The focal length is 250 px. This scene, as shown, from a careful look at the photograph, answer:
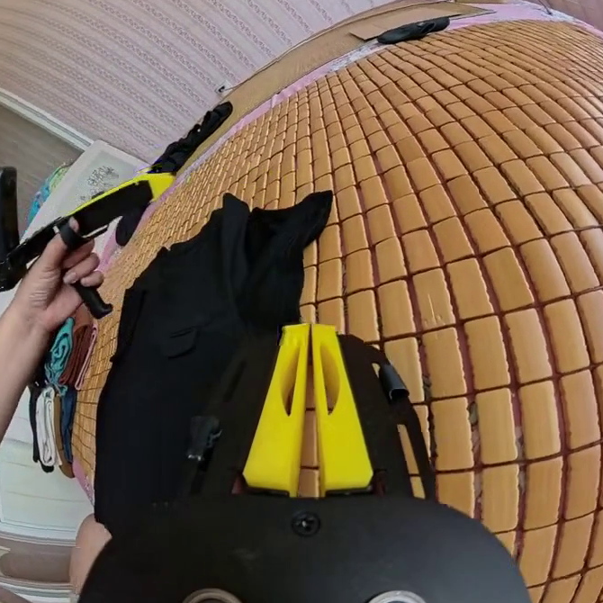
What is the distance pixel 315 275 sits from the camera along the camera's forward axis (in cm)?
21.5

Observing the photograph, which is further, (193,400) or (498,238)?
(193,400)

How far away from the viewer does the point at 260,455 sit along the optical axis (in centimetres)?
5.9

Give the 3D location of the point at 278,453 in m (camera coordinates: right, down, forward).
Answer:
(-0.006, 0.041, 0.060)

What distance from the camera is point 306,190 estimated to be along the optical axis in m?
0.274

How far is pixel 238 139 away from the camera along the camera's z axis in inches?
20.99

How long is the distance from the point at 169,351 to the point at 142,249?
0.498m

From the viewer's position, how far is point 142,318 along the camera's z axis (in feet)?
1.352

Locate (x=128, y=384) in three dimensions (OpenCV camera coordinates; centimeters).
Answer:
(-29.3, 13.3, 34.9)

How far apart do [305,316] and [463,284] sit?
0.387 feet

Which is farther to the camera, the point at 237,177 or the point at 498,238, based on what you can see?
the point at 237,177

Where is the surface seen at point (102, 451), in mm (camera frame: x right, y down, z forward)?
(-399, 284, 347)

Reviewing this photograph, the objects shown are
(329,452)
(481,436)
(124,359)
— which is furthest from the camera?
(124,359)

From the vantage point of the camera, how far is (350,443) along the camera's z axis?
0.062 metres

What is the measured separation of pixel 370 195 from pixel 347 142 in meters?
0.113

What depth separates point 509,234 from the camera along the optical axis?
0.129 metres

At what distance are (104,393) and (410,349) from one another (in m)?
0.575

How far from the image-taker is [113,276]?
2.696 feet

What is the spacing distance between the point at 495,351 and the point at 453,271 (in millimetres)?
57

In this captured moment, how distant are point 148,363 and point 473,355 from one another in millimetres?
395

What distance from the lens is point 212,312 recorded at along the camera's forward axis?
0.916 ft

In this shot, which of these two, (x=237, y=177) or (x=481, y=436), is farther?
(x=237, y=177)

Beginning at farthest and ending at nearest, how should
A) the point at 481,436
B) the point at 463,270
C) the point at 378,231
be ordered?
the point at 378,231, the point at 463,270, the point at 481,436
